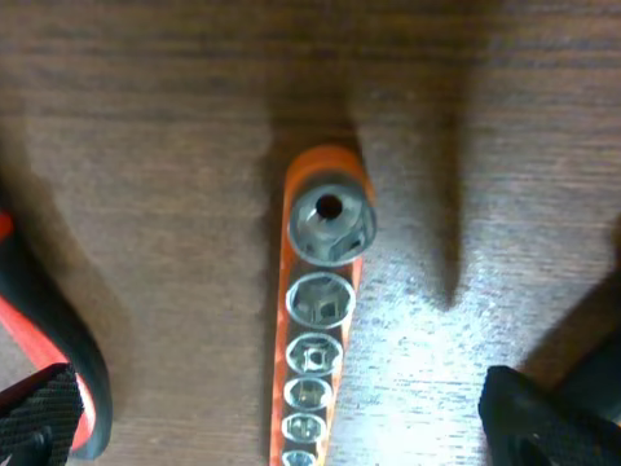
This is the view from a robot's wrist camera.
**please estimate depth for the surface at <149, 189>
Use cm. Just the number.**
9.5

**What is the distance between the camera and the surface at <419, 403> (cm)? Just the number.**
12.8

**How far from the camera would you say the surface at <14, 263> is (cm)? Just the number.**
9.6

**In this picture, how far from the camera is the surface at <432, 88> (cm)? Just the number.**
8.5

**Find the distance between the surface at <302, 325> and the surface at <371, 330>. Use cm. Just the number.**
3.4

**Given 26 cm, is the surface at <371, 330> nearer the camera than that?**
Yes

